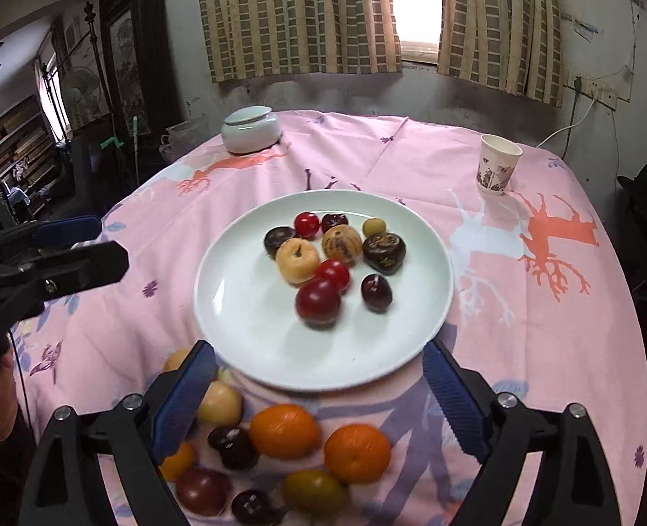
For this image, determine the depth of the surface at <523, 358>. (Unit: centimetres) I'd estimate 19.8 centimetres.
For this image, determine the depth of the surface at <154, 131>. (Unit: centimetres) The surface at <154, 131> sits about 134.9 centimetres away.
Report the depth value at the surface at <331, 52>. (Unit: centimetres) 80.3 centimetres or so.
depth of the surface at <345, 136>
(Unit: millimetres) It's roughly 568 millimetres from the lens.
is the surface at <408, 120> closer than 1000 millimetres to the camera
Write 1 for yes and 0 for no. 1
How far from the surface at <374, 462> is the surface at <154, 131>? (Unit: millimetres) roughly 1851 millimetres
